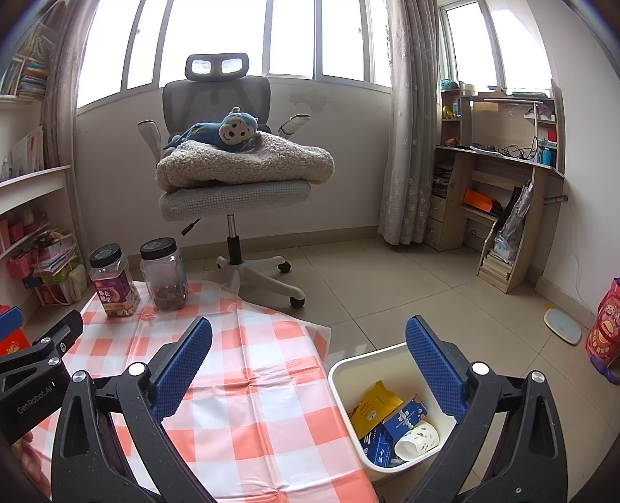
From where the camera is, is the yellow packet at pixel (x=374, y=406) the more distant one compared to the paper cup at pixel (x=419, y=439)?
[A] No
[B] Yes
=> [B]
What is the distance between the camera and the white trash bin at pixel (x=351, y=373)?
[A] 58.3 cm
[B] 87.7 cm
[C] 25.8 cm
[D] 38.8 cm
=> [D]
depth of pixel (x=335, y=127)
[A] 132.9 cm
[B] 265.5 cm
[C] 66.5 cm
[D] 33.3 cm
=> [A]
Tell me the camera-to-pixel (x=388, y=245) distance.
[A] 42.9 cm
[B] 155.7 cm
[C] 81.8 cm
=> [B]
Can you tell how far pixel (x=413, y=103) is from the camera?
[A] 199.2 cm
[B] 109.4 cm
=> [B]
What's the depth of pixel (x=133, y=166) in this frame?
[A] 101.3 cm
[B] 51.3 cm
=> [A]
